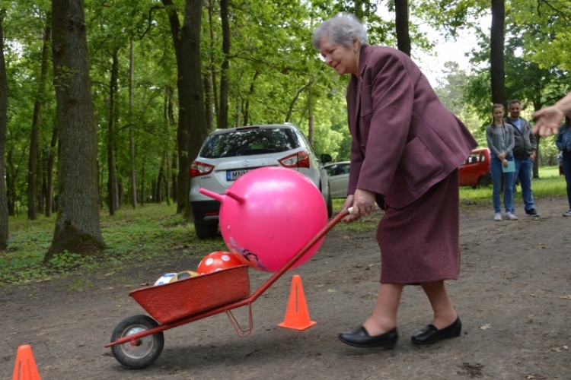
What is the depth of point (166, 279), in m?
3.697
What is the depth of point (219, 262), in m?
3.809
